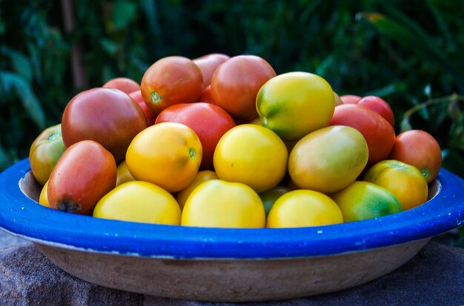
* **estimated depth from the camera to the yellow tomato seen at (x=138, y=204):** 55.8 cm
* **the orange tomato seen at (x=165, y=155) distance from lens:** 58.0 cm
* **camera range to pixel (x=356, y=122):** 64.2 cm
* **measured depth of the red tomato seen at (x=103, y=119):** 62.8 cm
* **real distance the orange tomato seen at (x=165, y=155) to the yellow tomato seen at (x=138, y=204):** 4.4 cm
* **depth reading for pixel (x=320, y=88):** 61.7 cm
